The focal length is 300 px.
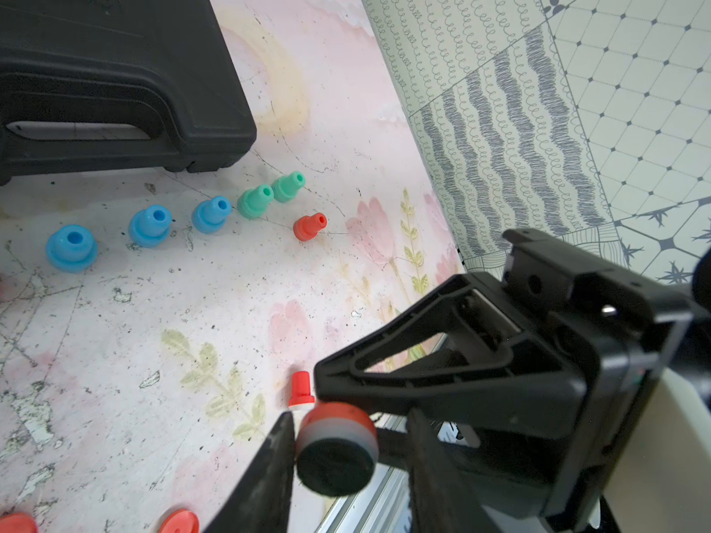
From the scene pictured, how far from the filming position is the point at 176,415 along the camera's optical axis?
0.769 ft

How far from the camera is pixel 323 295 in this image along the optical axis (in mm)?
365

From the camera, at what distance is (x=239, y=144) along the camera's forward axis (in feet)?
0.85

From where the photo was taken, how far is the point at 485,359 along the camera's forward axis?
107 mm

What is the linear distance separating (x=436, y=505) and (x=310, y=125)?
424mm

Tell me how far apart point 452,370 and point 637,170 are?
63.9cm

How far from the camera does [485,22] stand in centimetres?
56.2

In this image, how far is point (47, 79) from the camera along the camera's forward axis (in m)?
0.17

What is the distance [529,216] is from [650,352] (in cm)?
63.3

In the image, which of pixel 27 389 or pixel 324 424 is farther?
pixel 27 389

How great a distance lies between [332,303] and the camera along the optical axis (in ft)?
1.22

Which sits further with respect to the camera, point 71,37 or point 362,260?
point 362,260

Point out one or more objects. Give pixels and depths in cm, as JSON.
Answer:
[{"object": "pink floral counter", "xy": [138, 322], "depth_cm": 22.8}]

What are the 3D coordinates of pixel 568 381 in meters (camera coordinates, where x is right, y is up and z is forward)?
(0.059, -0.030, 0.085)

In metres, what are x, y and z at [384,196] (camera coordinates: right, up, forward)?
(0.049, 0.112, 0.504)

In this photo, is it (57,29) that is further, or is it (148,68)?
(148,68)

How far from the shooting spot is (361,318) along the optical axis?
404mm

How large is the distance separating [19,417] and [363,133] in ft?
1.59
